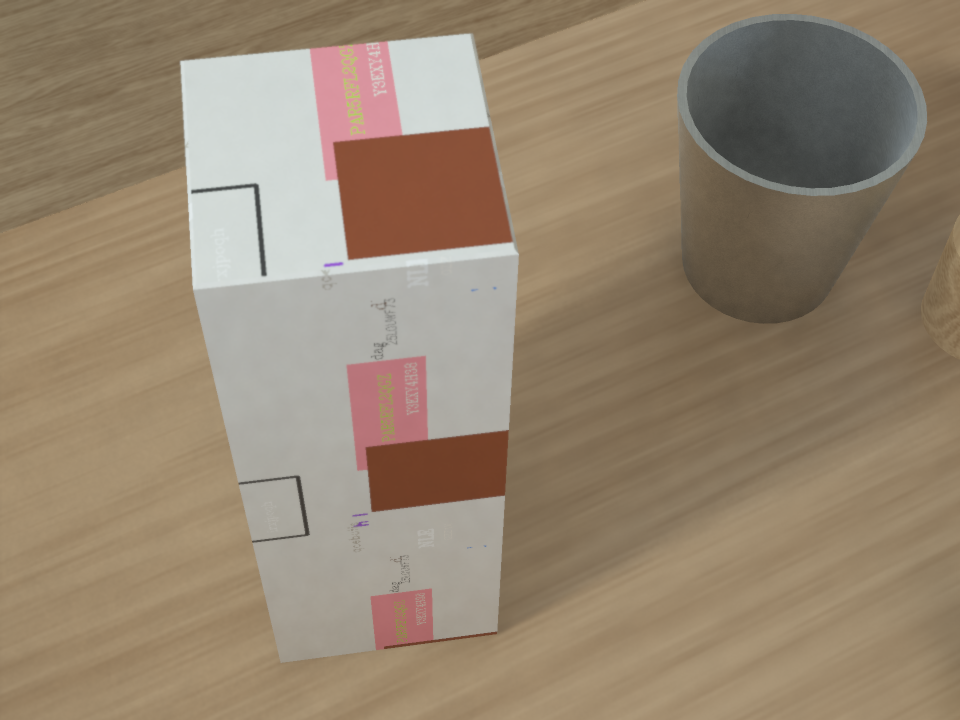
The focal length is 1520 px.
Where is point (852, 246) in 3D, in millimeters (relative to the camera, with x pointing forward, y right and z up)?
(505, 123, 38)

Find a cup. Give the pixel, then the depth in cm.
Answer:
(790, 133), 53.8 cm

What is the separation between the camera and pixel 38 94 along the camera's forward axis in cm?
178.7

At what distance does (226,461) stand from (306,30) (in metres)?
1.424

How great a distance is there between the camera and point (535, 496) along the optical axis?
0.497 meters

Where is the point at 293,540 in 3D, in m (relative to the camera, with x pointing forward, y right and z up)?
(0.399, -0.049, -0.047)

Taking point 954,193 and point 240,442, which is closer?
point 240,442

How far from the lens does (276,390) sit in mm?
341

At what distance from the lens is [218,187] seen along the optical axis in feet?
1.052

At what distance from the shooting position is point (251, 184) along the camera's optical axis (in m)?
0.321

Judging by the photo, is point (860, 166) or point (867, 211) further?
point (860, 166)

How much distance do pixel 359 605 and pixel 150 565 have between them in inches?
3.23

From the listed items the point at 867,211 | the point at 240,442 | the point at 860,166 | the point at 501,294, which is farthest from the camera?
the point at 860,166

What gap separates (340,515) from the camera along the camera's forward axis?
1.286 ft

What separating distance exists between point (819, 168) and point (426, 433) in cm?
23.7

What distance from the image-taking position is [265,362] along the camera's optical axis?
13.03 inches

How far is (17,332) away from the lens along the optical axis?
1.740 ft

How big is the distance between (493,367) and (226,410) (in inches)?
2.41
